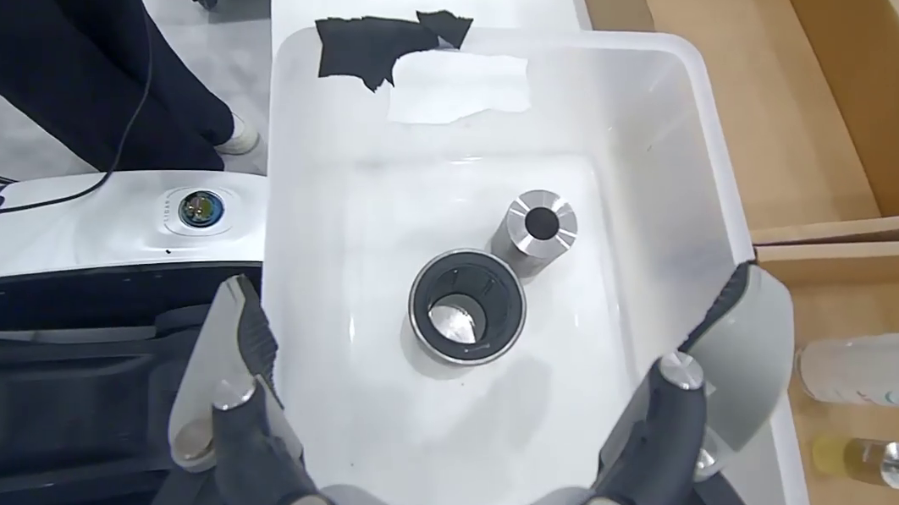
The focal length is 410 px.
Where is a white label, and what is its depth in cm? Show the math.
Location: (464, 86)
Opposite edges: (390, 92), (528, 79)
Size in pixels = √((528 − 390)² + (92 − 79)²) = 139 px
Actual size ≈ 7.1 cm
Depth = focal length × actual size ÷ size in pixels = 410 × 7.1 ÷ 139 = 20.9 cm
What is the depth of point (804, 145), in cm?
29.7
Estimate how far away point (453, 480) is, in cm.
22.0
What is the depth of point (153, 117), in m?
0.677
